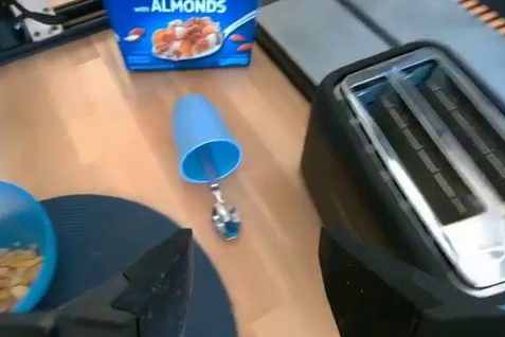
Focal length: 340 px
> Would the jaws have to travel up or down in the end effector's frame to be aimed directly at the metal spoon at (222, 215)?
It's down.
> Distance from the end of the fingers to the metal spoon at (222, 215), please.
About 31.0 cm.
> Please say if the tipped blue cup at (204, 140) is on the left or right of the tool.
Left for the tipped blue cup at (204, 140).
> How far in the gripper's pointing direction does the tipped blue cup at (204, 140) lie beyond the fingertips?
Roughly 29.1 cm.
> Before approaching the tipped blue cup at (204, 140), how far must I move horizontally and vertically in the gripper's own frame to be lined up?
It's 2.7 cm left and 3.0 cm down.
